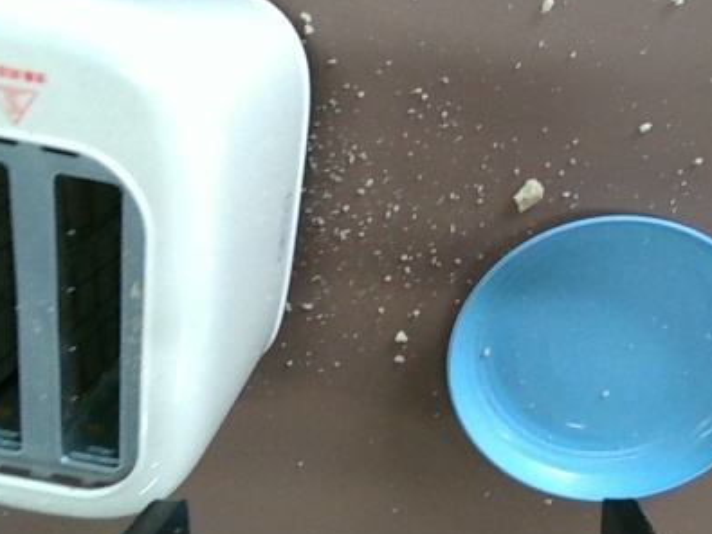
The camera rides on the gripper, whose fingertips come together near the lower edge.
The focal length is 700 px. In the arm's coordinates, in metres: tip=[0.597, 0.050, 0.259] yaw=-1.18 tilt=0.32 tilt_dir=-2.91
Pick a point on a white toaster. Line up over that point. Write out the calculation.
White toaster: at (82, 147)
Where the gripper would land: (447, 178)
Offset right in the image ≈ -0.118 m
Offset up in the image ≈ 0.062 m
Image right, in the arm's axes = (cos(yaw), sin(yaw)) = (cos(-1.18), sin(-1.18)) = (0.381, -0.925)
Image up, in the arm's axes = (-sin(yaw), cos(yaw)) = (0.925, 0.381)
Move = offset right × image right + offset up × image up = -0.118 × (0.381, -0.925) + 0.062 × (0.925, 0.381) = (0.012, 0.133) m
Target = tip + move = (0.597, 0.050) + (0.012, 0.133) = (0.609, 0.183) m
Length of the move = √(0.012² + 0.133²) = 0.134 m
Lined up before the move (within 0.02 m)? 0.134 ≥ 0.02, so no
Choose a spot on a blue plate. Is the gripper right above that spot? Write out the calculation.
Blue plate: at (613, 350)
Where the gripper would land: (447, 178)
Offset right in the image ≈ 0.103 m
Offset up in the image ≈ -0.110 m
Image right, in the arm's axes = (cos(yaw), sin(yaw)) = (cos(-1.18), sin(-1.18)) = (0.381, -0.925)
Image up, in the arm's axes = (-sin(yaw), cos(yaw)) = (0.925, 0.381)
Move = offset right × image right + offset up × image up = 0.103 × (0.381, -0.925) + (-0.110) × (0.925, 0.381) = (-0.063, -0.137) m
Target = tip + move = (0.597, 0.050) + (-0.063, -0.137) = (0.534, -0.087) m
Length of the move = √((-0.063)² + (-0.137)²) = 0.151 m
Lined up (within 0.02 m)? 0.151 ≥ 0.02, so no
